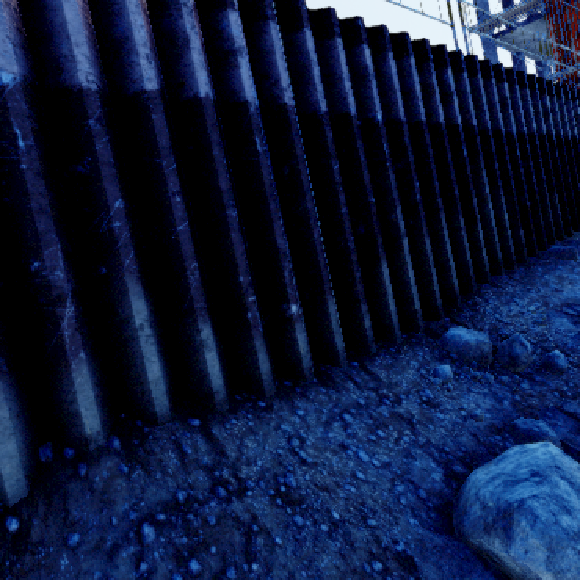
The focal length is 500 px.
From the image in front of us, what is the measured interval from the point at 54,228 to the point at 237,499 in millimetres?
2272

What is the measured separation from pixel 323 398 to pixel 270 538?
151 cm

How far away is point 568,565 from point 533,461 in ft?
2.86

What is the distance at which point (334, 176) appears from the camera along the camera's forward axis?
18.0 feet

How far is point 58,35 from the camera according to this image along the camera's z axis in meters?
3.85

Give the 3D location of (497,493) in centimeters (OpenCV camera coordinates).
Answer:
(149, 144, 342)

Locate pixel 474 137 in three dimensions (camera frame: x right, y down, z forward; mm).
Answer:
(2988, -2460, 7707)

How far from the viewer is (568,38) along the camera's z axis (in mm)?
22473

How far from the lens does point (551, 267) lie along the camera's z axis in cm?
828

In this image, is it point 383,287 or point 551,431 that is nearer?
point 551,431

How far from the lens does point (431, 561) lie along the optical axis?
11.6 ft

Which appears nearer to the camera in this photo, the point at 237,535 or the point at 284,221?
the point at 237,535

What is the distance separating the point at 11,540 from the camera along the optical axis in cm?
325

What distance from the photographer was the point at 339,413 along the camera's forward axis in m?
4.64

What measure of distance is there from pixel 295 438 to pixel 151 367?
51.3 inches

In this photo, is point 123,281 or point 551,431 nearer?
point 123,281

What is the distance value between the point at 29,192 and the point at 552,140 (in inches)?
394

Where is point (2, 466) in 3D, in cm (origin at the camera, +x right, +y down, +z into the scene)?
(-172, 107, 334)

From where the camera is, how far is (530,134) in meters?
9.29

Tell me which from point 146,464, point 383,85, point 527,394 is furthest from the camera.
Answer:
point 383,85

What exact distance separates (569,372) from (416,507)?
2.99m

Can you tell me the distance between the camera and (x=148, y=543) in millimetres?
3324

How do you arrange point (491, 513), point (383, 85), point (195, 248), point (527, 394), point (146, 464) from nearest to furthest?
point (491, 513) < point (146, 464) < point (195, 248) < point (527, 394) < point (383, 85)
